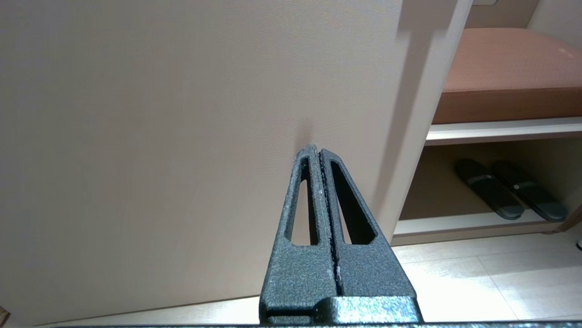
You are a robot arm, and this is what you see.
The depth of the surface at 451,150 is 118.2 centimeters.
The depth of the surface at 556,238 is 96.8 centimeters.
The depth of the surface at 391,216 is 66.8 centimeters.
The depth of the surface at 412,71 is 44.8 centimeters.
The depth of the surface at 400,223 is 92.5 centimeters.
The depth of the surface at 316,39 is 39.8 centimeters.
